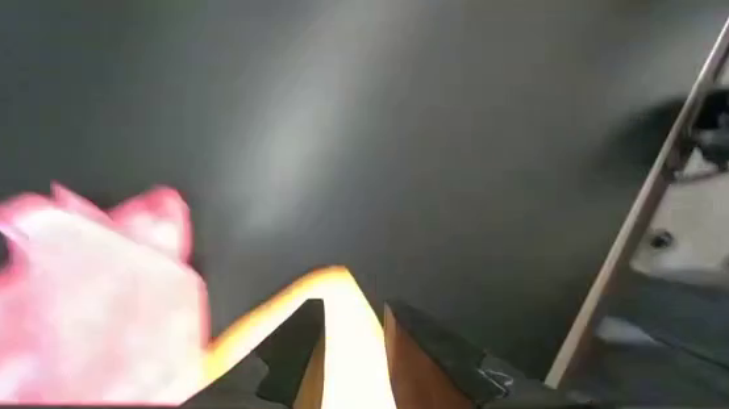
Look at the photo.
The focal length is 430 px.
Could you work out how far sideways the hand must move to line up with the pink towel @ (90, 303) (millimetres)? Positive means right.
-118
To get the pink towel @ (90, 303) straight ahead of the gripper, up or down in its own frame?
down
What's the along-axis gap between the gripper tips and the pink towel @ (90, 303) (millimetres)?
82
